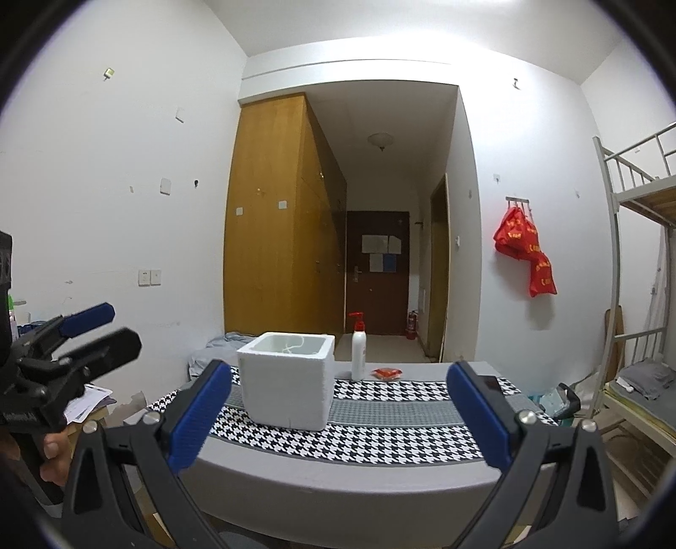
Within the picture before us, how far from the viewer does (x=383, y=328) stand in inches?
166.30

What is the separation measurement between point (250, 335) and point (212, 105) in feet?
5.897

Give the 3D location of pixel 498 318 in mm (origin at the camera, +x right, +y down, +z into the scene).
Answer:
(1047, 200, 1458)

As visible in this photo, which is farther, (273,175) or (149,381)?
(273,175)

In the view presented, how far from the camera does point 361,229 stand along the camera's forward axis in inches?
165.71

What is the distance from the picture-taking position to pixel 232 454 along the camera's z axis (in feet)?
1.157

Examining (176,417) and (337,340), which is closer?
(176,417)

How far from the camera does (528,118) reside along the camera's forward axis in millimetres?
1299

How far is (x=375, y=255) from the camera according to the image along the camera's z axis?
13.750ft

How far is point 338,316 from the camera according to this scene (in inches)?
149.39

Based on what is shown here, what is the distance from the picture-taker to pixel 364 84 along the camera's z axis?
158.2cm

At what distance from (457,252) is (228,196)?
1.926 meters

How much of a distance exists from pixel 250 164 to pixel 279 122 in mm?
426

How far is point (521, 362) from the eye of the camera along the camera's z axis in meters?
1.432

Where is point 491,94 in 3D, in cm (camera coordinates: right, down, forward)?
(120.5, -152.6, 134.0)

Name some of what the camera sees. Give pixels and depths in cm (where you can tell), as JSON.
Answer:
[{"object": "table", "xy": [338, 469], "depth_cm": 34.2}, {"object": "houndstooth runner", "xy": [380, 439], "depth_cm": 42.4}, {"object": "small red packet", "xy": [387, 373], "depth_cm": 71.6}, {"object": "thin pale cord", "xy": [289, 348]}, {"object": "white foam box", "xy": [287, 382], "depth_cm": 44.8}, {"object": "white pump bottle", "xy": [359, 349], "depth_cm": 70.5}]

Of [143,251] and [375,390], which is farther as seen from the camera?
[143,251]

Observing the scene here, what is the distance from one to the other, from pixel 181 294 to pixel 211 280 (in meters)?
0.338
